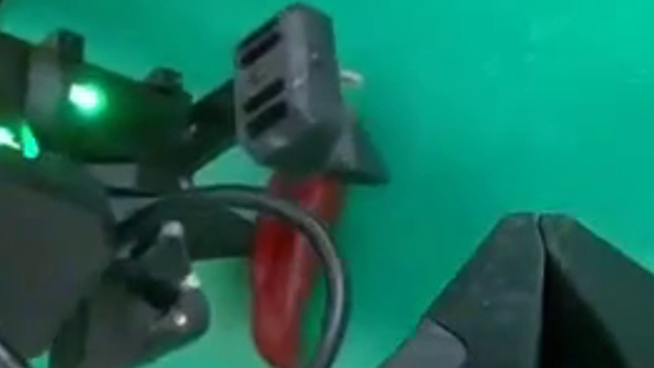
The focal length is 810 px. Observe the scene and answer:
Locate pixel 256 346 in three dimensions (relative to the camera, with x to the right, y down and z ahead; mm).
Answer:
(-29, 72, 384)

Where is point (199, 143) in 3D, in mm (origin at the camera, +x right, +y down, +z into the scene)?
(-49, -17, 339)

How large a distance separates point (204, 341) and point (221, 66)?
0.494 ft

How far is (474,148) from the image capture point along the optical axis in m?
0.38

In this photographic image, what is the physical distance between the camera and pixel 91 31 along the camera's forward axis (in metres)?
0.54

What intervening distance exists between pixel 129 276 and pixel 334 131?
0.277ft

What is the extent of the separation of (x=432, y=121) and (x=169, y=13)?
199 mm

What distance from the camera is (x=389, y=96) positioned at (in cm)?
40.7

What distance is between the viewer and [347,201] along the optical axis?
1.327 ft

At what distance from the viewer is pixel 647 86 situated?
1.103 ft

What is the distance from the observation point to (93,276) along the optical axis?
24.1cm

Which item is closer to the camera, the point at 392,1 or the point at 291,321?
the point at 291,321

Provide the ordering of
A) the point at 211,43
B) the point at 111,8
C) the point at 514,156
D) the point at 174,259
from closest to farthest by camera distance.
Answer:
the point at 174,259 < the point at 514,156 < the point at 211,43 < the point at 111,8

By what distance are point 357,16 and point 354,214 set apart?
0.11 metres

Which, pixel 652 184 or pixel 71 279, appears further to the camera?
pixel 652 184

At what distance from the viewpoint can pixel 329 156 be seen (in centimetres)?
30.6

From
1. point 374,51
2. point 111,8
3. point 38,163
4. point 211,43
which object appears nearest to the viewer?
point 38,163

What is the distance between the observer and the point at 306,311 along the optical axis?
39.0cm

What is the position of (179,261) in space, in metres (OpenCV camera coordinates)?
(-0.051, 0.027, 0.305)

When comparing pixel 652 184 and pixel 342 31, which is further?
pixel 342 31

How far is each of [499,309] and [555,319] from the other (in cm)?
1.5

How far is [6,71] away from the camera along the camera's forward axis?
28.8 centimetres

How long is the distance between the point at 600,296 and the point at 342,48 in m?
0.36
